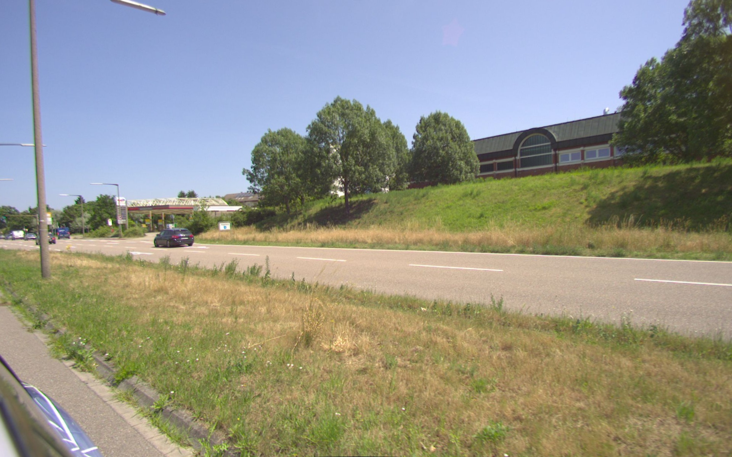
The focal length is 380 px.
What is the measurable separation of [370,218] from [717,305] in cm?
2768

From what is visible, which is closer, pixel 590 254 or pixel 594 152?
pixel 590 254

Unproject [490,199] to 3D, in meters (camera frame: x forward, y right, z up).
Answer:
(26.45, 9.06, 1.87)

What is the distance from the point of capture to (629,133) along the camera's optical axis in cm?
2674

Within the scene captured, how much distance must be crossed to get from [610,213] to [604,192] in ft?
9.04

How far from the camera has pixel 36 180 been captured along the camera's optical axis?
11.0m

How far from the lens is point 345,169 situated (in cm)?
3295

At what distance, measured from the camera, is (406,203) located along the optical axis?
3292cm

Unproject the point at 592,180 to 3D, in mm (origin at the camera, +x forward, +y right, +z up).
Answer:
(23423, 14305, 2810)

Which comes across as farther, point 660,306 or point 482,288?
point 482,288

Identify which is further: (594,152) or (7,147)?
(594,152)

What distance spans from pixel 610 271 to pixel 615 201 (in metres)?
13.9

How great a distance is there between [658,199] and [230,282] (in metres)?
20.9

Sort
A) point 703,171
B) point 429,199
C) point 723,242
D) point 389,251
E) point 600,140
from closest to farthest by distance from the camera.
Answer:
point 723,242, point 389,251, point 703,171, point 429,199, point 600,140

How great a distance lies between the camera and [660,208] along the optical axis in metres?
18.6

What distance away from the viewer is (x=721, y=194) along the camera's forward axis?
698 inches

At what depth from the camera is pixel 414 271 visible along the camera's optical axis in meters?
10.9

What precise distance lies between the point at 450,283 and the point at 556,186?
1926 cm

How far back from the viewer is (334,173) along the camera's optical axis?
3272 centimetres

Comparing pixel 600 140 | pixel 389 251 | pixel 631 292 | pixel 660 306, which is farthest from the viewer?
pixel 600 140

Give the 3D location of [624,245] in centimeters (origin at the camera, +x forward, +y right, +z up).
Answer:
(1284, 891, -62)

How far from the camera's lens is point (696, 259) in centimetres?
1029

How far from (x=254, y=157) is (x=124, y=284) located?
32.5 m
